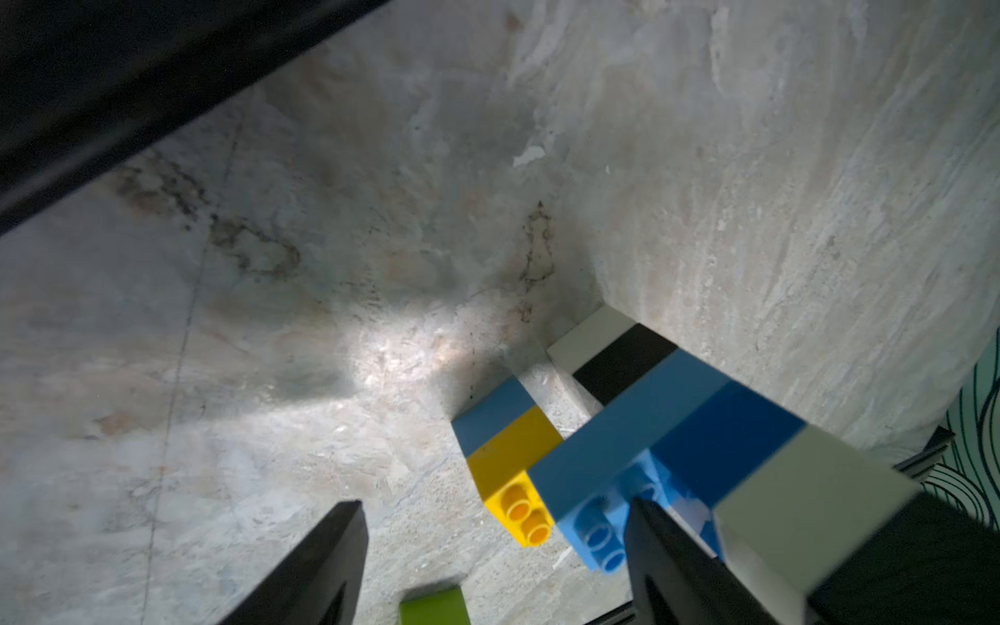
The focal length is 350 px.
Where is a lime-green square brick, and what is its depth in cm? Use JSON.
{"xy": [446, 604], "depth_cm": 17.2}
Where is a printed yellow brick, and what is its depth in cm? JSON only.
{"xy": [522, 444], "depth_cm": 11.8}
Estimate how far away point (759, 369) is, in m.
0.210
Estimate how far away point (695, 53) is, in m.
0.122
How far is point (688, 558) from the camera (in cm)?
7.0
